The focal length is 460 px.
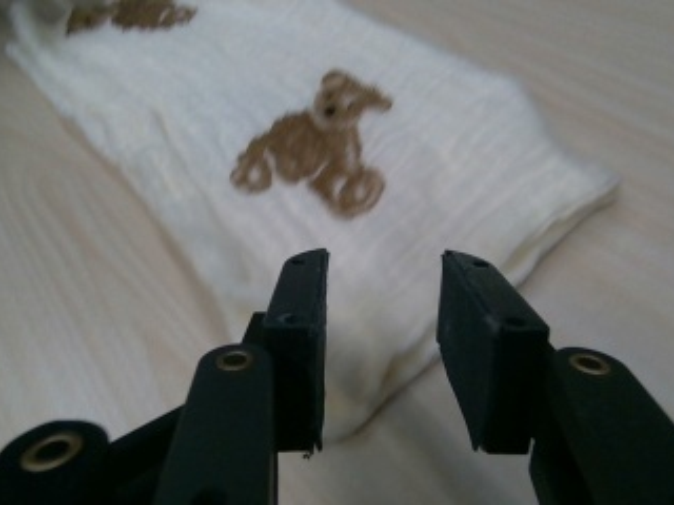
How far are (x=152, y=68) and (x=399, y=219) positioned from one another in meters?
0.17

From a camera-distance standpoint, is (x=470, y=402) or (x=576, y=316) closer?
(x=470, y=402)

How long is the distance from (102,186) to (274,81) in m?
0.09

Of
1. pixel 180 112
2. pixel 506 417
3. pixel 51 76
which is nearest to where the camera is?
pixel 506 417

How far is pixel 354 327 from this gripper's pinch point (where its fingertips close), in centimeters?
4.0

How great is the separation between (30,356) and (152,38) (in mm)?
187

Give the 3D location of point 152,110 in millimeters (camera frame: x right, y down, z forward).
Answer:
(-89, -69, 222)

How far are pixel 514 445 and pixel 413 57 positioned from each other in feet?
0.63

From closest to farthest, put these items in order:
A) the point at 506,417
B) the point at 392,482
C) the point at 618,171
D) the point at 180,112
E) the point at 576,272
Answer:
the point at 506,417 < the point at 392,482 < the point at 576,272 < the point at 618,171 < the point at 180,112

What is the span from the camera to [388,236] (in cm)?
16.5

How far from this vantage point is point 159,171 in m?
0.20

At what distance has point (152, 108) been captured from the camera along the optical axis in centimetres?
22.3

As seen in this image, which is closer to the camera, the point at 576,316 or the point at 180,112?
the point at 576,316

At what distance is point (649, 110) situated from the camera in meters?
0.18

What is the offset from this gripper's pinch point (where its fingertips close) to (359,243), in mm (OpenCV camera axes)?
(-1, -10, 53)

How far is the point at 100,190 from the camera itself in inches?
7.72

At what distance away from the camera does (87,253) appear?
178 mm

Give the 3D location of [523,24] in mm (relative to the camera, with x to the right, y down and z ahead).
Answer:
(92, -113, 224)

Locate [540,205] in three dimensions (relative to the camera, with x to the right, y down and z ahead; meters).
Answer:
(0.074, -0.017, 0.165)

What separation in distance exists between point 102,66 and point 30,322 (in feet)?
0.51

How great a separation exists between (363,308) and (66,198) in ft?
0.46

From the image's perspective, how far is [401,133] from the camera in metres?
0.19

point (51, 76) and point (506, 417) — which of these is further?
point (51, 76)

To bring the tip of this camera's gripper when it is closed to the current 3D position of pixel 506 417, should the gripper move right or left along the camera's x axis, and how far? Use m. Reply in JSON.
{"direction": "right", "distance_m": 0.018}

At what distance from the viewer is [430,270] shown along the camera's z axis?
0.16 m

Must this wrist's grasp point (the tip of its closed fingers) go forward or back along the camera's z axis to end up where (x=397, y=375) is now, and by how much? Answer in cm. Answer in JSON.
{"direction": "forward", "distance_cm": 2.5}

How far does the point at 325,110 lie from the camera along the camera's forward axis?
207 mm
